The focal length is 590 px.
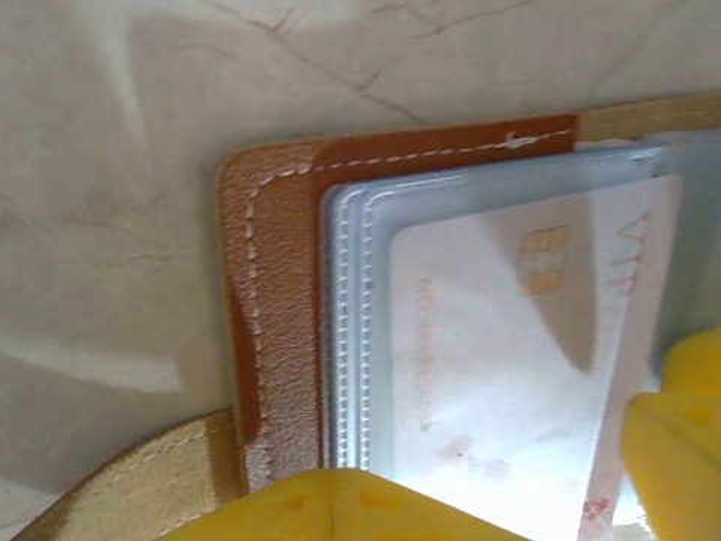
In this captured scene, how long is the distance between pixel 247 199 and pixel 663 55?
77 mm

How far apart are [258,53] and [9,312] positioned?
4.5cm

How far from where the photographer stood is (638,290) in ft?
0.374

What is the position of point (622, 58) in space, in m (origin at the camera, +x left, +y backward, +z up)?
(-0.043, -0.101, 0.035)

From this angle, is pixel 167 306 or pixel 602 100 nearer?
pixel 167 306

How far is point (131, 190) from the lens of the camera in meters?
0.073

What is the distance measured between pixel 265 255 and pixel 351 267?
0.013m

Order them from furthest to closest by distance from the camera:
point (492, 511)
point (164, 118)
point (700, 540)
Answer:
point (492, 511)
point (700, 540)
point (164, 118)

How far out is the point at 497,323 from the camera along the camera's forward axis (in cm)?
10.1

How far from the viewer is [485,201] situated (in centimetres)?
9.1

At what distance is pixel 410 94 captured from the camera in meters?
0.086

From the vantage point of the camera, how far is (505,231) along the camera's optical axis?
3.71 inches

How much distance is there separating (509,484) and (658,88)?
0.259ft

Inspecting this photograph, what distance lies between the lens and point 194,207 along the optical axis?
0.078m

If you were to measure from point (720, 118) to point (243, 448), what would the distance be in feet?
0.343

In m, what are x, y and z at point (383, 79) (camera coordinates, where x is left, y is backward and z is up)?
(-0.003, -0.083, 0.027)

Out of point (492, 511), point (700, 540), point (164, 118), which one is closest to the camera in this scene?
point (164, 118)

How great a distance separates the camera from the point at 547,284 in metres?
0.102

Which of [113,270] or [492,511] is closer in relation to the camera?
[113,270]

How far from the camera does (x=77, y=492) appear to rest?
0.085m

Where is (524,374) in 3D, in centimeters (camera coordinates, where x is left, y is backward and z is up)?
(-2.9, -10.8, -1.9)

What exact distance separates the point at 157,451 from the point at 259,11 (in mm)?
65

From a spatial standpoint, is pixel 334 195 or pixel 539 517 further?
pixel 539 517
